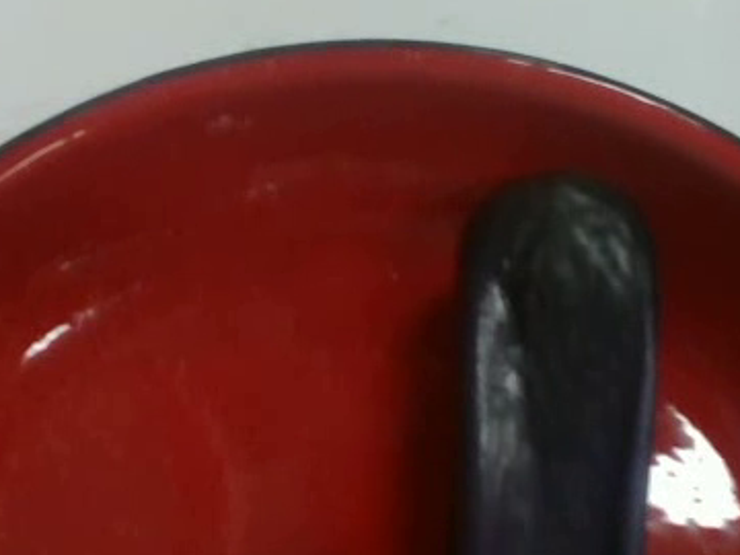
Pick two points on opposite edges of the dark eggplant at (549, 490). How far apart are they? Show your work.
Actual size ≈ 3.2 cm
Opposite edges: (461, 488), (646, 494)
Apparent size = sqrt((646 - 461)^2 + (494 - 488)^2) = 185 px
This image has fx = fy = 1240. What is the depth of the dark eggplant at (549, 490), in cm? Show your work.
Depth = focal length * actual size / apparent size = 1240 * 3.2 / 185 = 21.4 cm
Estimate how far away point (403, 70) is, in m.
0.255
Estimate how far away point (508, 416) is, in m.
0.221
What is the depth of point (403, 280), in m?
0.272
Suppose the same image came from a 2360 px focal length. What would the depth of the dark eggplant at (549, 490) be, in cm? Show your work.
Depth = focal length * actual size / apparent size = 2360 * 3.2 / 185 = 40.8 cm
